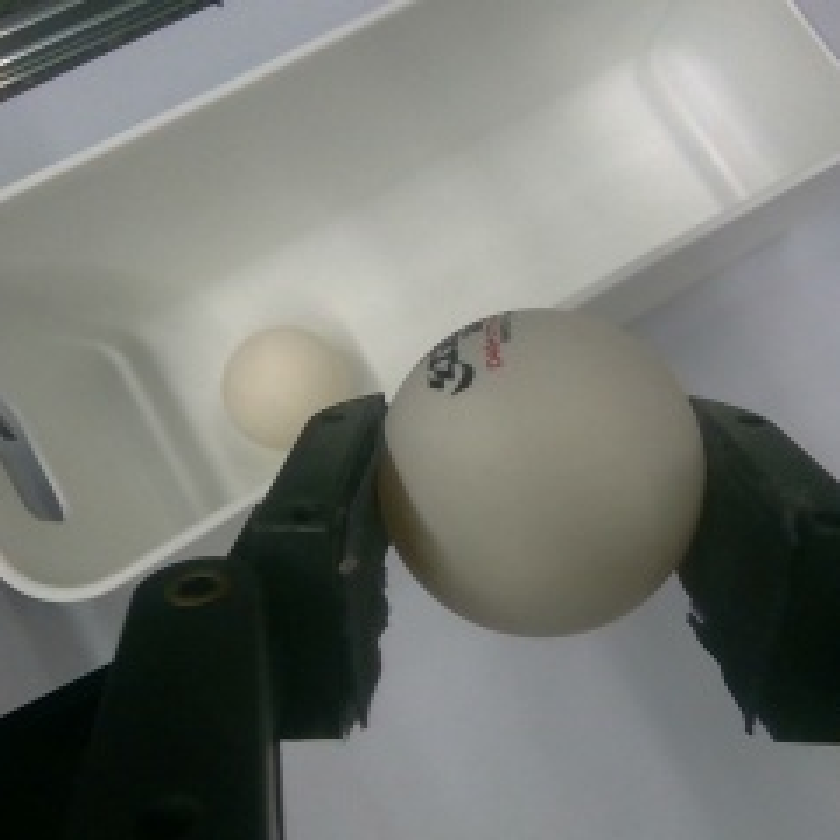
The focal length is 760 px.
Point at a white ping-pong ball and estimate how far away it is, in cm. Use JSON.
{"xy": [285, 376], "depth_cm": 23.1}
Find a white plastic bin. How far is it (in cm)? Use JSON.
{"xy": [498, 152], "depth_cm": 28.6}
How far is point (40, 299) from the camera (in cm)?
22.1
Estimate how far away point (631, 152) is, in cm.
28.8
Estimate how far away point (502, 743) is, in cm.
24.9
